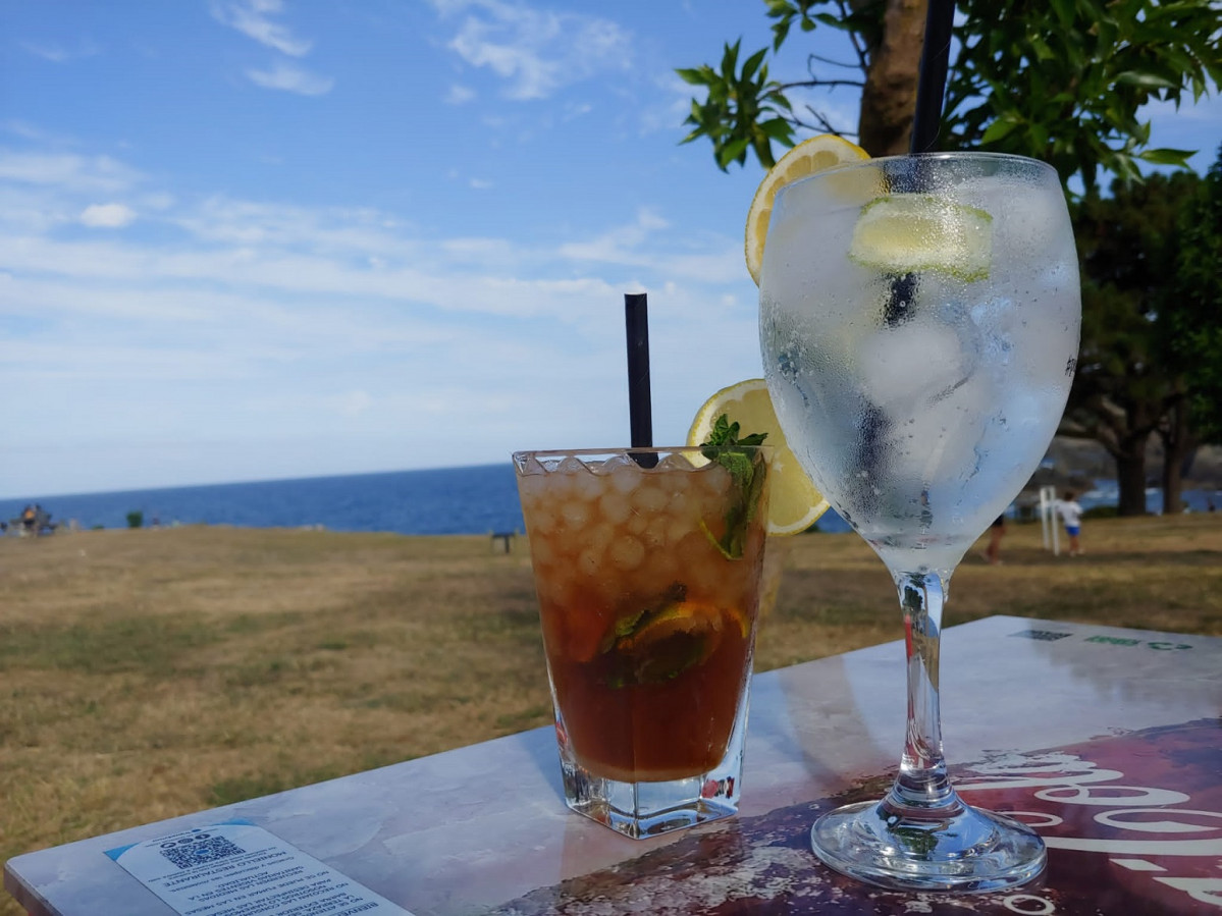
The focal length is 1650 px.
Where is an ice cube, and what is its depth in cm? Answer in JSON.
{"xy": [910, 362], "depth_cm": 44.2}
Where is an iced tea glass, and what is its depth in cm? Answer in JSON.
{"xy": [649, 622], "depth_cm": 49.7}
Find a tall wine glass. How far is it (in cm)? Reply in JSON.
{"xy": [919, 428], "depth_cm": 44.4}
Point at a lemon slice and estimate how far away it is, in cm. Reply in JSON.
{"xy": [785, 465], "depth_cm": 58.5}
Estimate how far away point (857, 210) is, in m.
0.451
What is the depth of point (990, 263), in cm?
44.3
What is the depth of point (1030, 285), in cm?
44.7
